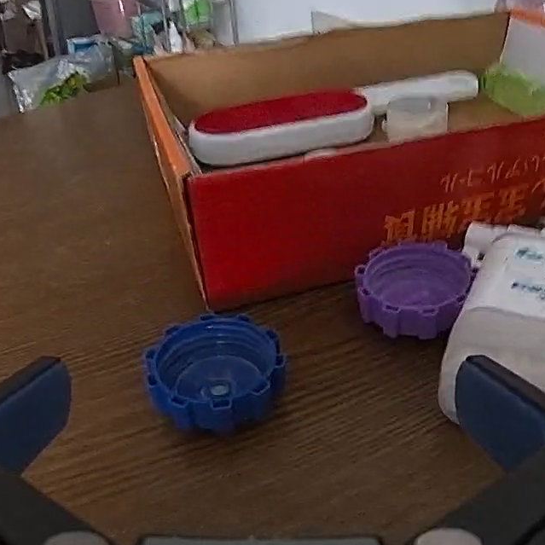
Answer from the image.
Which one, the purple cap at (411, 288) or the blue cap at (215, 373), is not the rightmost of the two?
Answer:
the blue cap
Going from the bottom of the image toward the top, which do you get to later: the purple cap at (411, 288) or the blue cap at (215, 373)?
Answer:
the purple cap
